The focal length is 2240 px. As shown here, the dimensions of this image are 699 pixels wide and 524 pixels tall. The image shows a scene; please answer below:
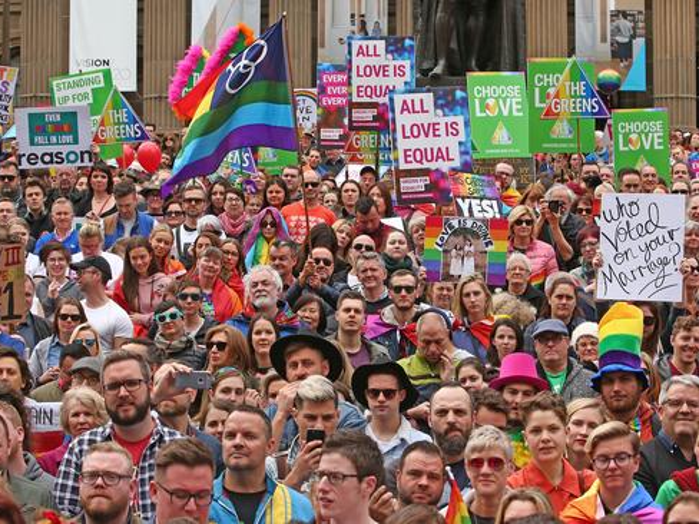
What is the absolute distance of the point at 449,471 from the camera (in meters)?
9.64

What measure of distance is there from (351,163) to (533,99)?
7.01ft

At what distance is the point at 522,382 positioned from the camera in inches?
462

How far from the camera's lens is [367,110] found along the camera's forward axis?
21.8m

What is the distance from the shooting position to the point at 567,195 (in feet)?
58.5

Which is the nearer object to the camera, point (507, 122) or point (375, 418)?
point (375, 418)

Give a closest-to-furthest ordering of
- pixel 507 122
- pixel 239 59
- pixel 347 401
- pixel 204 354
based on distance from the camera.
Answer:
pixel 347 401 → pixel 204 354 → pixel 239 59 → pixel 507 122

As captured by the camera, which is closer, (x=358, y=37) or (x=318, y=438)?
(x=318, y=438)

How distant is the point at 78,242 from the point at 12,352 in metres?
5.44

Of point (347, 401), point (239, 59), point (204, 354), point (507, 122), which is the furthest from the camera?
point (507, 122)

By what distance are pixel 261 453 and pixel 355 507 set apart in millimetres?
890

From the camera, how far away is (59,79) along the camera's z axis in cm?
2532

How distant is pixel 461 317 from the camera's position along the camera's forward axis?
1403 centimetres

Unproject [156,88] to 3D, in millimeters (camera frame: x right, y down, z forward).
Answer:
(-3903, -3526, 45298)

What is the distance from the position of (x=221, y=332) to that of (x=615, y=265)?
3098 millimetres

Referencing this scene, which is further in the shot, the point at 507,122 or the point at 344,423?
the point at 507,122

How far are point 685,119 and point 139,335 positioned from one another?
98.6 ft

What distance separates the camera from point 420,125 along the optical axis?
18.6 m

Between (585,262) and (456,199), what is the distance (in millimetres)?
1820

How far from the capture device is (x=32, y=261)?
1691cm

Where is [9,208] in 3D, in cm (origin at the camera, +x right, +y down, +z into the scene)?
(-280, -44, 1843)

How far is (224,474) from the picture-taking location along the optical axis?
952cm

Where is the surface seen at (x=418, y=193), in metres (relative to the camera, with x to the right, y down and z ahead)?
(0.57, -0.56, 18.42)
